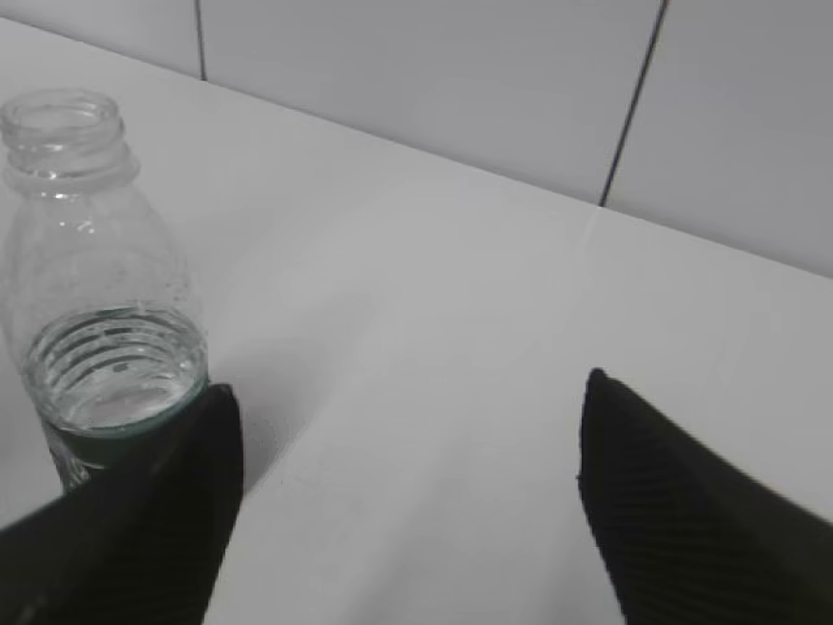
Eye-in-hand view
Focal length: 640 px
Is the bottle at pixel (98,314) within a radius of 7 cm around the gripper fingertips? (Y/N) N.
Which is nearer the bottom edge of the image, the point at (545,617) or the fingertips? The point at (545,617).
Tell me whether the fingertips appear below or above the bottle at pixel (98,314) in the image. Below.
